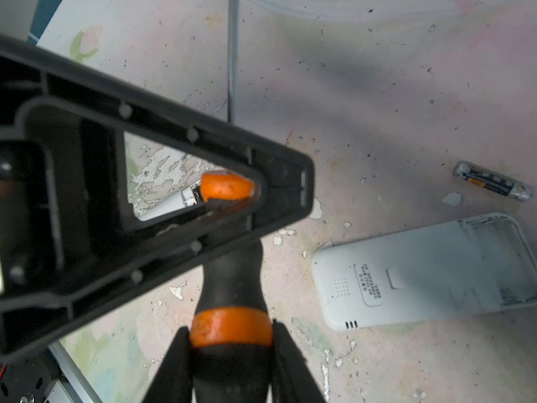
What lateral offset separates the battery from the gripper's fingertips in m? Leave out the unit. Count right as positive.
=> 0.185
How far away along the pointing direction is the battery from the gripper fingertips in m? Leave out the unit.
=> 0.110
